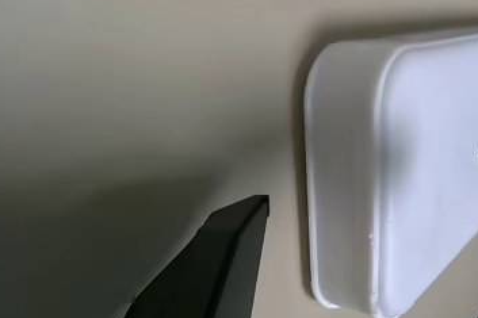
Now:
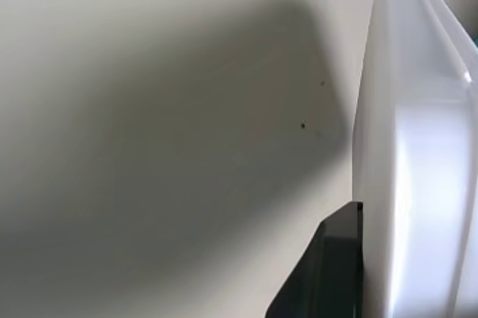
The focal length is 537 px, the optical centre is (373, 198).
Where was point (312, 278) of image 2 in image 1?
on the gripper
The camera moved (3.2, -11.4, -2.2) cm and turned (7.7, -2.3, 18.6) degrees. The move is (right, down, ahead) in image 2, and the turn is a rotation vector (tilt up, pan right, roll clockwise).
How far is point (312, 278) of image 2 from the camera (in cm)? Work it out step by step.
In image 1: it moves with the camera, so can't triangulate
Estimated depth ~ 9.7 cm
